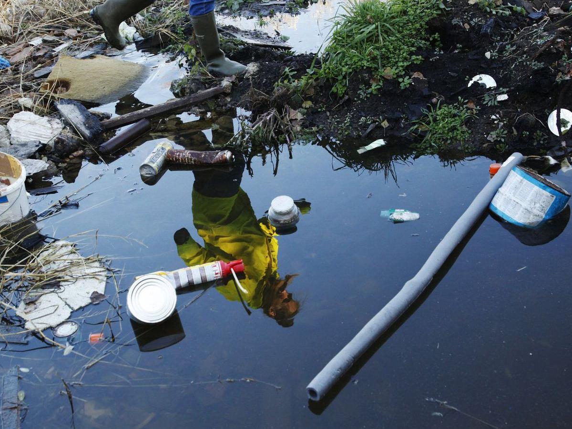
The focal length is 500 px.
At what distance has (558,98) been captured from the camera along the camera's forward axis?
448 centimetres

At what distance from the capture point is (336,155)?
460 centimetres

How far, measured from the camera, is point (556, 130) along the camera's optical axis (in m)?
4.36

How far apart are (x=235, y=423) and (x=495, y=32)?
4550mm

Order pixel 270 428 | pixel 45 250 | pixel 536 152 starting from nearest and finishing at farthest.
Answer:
pixel 270 428 → pixel 45 250 → pixel 536 152

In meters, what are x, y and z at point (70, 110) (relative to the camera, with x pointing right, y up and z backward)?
(-2.26, 1.09, -5.18)

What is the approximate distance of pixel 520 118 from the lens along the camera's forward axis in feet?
14.4

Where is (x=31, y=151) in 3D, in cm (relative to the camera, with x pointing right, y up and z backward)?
(-241, 59, -469)

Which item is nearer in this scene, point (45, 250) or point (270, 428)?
point (270, 428)

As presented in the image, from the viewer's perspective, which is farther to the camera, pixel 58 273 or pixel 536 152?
pixel 536 152

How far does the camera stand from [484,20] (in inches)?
202

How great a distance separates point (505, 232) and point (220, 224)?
2.09 meters

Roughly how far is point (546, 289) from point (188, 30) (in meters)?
5.80

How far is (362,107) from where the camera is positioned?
488cm

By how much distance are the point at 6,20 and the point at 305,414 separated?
7.49m

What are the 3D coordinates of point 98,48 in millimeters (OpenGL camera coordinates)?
(-2670, 2364, -7044)

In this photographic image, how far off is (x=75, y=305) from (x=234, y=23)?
5404 mm

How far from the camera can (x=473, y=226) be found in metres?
3.56

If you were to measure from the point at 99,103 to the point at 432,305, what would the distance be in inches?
175

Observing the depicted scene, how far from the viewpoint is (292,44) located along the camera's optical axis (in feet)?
21.1

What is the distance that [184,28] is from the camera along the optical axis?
7.01 meters

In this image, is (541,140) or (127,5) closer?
(541,140)

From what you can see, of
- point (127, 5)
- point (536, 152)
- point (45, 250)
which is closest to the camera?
point (45, 250)
